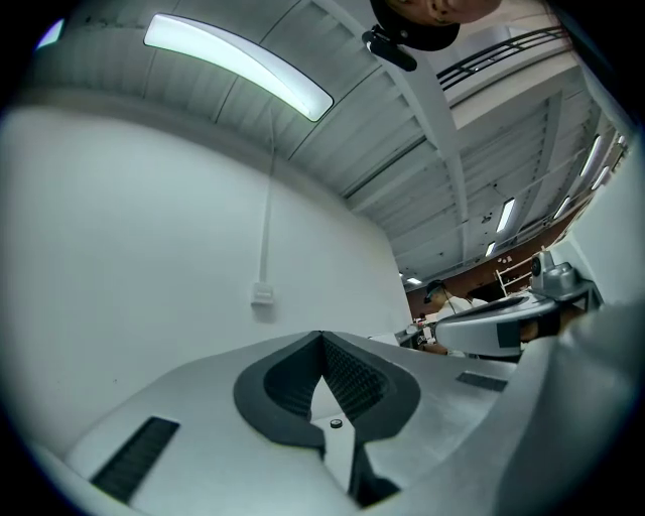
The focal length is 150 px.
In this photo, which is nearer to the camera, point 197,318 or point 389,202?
point 197,318

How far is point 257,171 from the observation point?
0.909 metres

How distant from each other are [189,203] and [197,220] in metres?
0.099

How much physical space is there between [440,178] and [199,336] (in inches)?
102.38

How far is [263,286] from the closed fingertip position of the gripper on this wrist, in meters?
0.554

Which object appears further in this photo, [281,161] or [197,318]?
[281,161]

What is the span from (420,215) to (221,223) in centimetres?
259.3

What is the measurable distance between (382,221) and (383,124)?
4.523 ft

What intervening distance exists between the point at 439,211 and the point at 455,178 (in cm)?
77.7

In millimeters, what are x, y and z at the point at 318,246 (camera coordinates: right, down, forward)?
(-15, -82, 1030)

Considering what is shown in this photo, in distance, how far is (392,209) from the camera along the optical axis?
198.9cm

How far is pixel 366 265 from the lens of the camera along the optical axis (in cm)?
140.3

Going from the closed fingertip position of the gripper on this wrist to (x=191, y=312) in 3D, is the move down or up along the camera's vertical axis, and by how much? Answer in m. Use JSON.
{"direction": "down", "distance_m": 0.134}

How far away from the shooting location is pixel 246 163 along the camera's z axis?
2.841 ft

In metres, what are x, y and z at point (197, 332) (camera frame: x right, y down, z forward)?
(-0.420, 0.250, 0.402)

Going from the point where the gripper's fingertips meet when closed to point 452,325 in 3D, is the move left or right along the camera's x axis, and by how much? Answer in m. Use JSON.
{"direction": "right", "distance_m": 0.099}

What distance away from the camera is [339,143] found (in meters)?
1.172

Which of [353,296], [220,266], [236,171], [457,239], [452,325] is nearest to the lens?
[452,325]

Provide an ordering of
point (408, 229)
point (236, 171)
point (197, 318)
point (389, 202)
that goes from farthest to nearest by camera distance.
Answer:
1. point (408, 229)
2. point (389, 202)
3. point (236, 171)
4. point (197, 318)

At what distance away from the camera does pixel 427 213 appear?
6.876 feet

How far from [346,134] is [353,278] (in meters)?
1.236

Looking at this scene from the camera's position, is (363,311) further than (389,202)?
No

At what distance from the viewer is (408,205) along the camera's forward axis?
1.935m

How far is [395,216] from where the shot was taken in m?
2.119

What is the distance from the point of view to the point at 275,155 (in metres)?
1.132

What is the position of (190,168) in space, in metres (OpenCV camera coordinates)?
(-0.676, -0.467, 0.579)

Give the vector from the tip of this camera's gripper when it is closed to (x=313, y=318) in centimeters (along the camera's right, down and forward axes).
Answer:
(-4.6, 26.2, 65.0)
